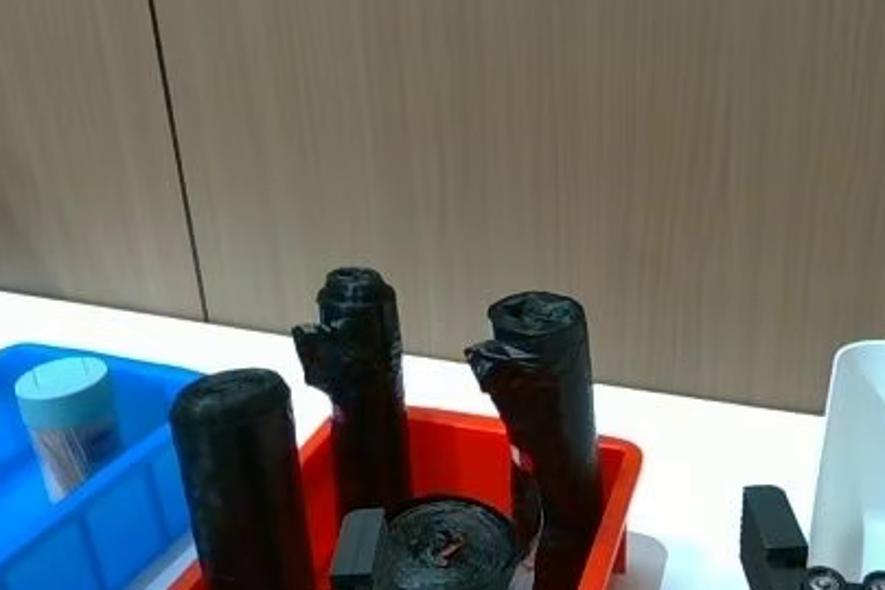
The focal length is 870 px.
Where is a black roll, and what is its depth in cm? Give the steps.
Position in the image: (231, 422)
Edge pixels: (197, 556), (307, 538)
Size in the image = √((307 - 197)² + (556 - 538)²) = 111 px
True size ≈ 4.2 cm
Distance from the camera = focal length × true size / size in the image = 870 × 4.2 / 111 = 32.9 cm
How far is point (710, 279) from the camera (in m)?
0.61
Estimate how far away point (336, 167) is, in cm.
66.8
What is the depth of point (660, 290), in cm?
62.1
